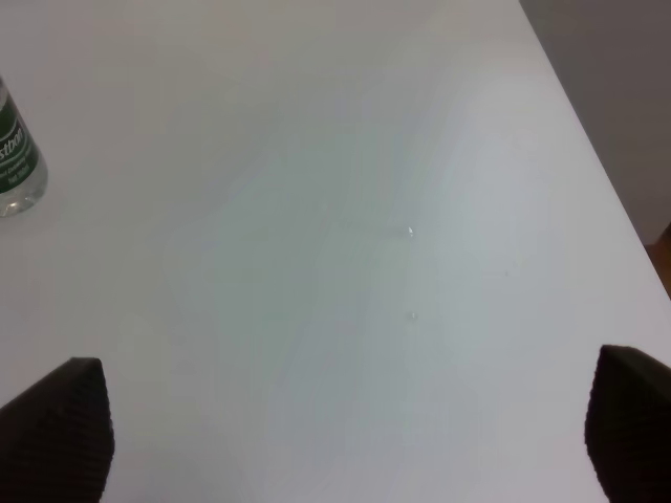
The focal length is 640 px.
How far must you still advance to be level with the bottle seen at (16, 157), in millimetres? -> 286mm.
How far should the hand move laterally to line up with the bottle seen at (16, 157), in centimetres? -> Left by 19cm.
